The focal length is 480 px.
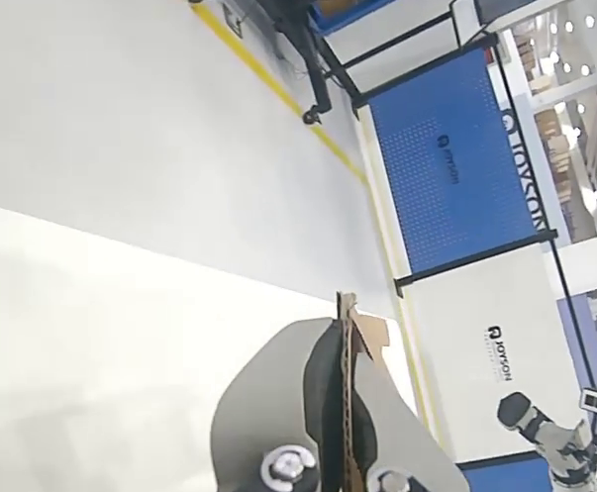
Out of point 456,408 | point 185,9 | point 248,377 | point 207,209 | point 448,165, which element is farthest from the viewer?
point 448,165

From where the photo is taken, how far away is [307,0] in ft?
9.234

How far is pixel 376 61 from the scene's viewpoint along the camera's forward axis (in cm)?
375.2

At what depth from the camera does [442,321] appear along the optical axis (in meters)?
3.429

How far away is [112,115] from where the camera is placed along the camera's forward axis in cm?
145.3

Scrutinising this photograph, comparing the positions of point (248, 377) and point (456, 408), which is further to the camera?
point (456, 408)

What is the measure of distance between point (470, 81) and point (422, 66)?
1.305 feet

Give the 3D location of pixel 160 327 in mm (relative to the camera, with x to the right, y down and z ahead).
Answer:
(-108, 63, 379)

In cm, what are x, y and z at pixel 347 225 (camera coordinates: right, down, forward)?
(29.9, -12.4, 301.3)

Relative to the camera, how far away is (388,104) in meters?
4.024

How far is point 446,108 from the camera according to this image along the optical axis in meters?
3.759

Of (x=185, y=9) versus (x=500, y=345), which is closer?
(x=185, y=9)

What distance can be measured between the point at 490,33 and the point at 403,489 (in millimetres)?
3987

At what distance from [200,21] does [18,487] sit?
86.08 inches

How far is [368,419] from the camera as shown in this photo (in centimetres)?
10.0

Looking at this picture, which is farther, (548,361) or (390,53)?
(390,53)

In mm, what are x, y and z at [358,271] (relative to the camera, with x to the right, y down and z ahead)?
(370, 156, 2955)

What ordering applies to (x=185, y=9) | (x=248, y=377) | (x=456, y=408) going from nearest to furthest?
(x=248, y=377) → (x=185, y=9) → (x=456, y=408)

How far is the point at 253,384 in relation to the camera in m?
0.108

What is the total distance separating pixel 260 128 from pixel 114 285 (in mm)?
2058

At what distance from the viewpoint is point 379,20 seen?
3.376 m

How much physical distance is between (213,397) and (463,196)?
3424mm

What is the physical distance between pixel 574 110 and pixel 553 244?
3.262 meters
